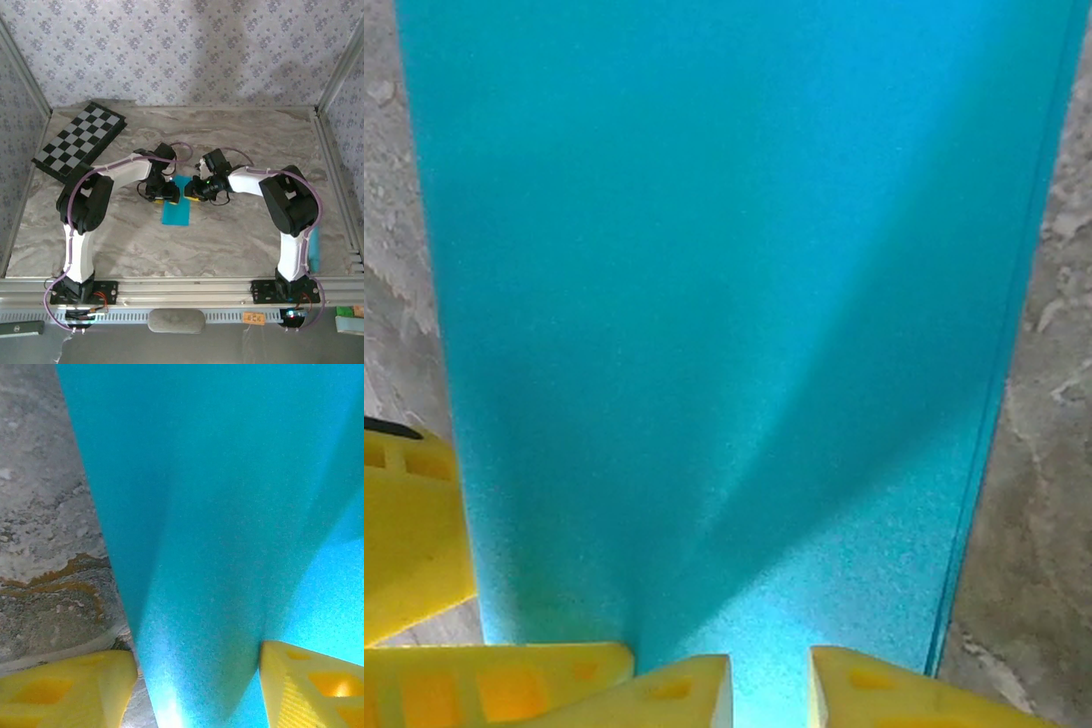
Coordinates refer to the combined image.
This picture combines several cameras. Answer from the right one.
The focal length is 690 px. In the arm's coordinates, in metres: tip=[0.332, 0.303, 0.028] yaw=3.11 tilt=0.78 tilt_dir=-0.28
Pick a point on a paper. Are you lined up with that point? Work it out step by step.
Paper: pixel (727, 317)
Spot straight below the gripper: (816, 652)
Error right in the image ~ -0.014 m
Error up in the image ~ 0.049 m
Image right, in the arm's axes = (cos(yaw), sin(yaw)) = (cos(3.11), sin(3.11)) = (-1.000, 0.032)
Image up, in the arm's axes = (-sin(yaw), cos(yaw)) = (-0.032, -1.000)
Move = error right * image right + error up * image up = -0.014 * (-1.000, 0.032) + 0.049 * (-0.032, -1.000) = (0.012, -0.049) m
New position = tip + move = (0.332, 0.303) + (0.012, -0.049) = (0.344, 0.254) m
Length of the move = sqrt(0.012**2 + (-0.049)**2) = 0.050 m
Lined up (within 0.02 m)? 0.050 >= 0.02, so no
